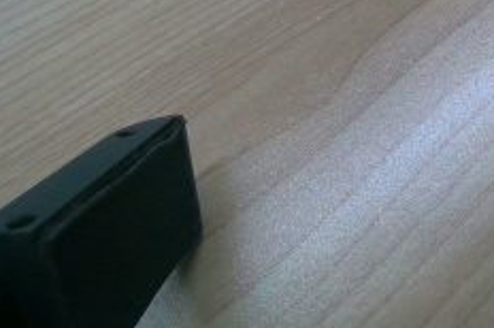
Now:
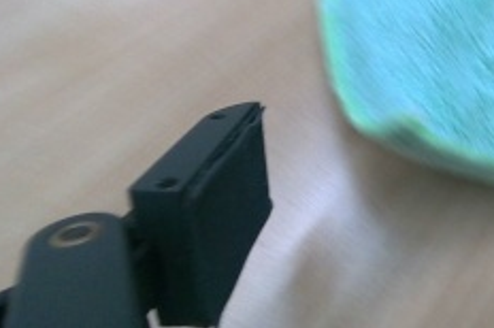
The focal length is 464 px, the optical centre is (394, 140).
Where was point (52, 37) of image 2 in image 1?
out of view
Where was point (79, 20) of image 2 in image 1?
out of view
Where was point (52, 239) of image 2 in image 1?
on the gripper
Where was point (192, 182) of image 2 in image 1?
on the gripper
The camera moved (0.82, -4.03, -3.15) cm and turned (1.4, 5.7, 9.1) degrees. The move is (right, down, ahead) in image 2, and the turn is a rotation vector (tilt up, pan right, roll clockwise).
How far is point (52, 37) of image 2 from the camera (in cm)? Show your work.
Same point in image 1: out of view, so can't triangulate
Depth by eye ≈ 16.6 cm
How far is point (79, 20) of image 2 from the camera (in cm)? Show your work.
Same point in image 1: out of view, so can't triangulate
Depth by eye ≈ 16.9 cm
